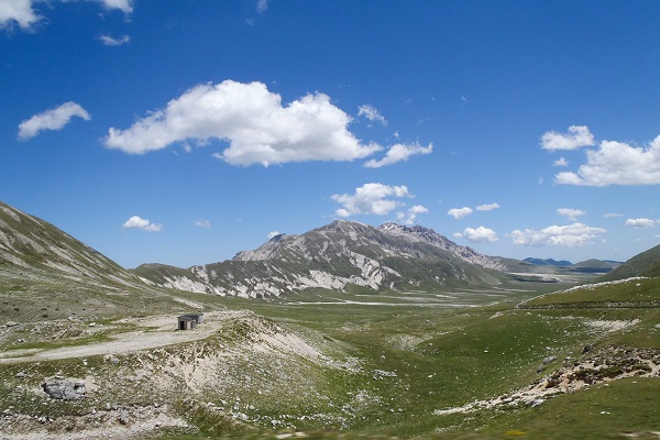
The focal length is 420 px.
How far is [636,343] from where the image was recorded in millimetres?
45594

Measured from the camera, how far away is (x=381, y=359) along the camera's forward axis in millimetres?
66938

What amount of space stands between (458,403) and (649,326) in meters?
30.8

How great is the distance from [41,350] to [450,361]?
183 ft

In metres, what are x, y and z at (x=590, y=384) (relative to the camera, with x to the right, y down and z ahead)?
(21.48, 13.58, 34.56)

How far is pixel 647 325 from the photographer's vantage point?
5491 centimetres

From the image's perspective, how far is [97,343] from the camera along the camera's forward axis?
48.7 meters

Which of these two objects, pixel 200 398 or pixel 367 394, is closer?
pixel 200 398

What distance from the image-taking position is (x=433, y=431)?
31.6 metres

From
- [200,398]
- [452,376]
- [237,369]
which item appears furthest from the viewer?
[452,376]

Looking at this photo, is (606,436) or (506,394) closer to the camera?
(606,436)

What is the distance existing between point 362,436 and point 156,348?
1261 inches

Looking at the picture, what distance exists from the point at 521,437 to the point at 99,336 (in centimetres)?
5269

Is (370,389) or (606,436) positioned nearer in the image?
(606,436)

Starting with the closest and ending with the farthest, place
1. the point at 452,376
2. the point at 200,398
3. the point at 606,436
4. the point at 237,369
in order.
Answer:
the point at 606,436, the point at 200,398, the point at 237,369, the point at 452,376

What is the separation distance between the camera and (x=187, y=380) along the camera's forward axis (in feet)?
129

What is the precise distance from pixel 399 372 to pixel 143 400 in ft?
118

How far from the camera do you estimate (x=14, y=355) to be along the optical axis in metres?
42.0

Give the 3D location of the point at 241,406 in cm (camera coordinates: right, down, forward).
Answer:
(-775, 1631, 3662)

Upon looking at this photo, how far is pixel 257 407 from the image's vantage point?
37094mm

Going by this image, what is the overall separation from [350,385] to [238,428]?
66.4 feet

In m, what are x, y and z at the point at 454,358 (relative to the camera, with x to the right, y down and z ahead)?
(20.71, 22.90, 69.44)

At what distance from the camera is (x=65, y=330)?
199ft
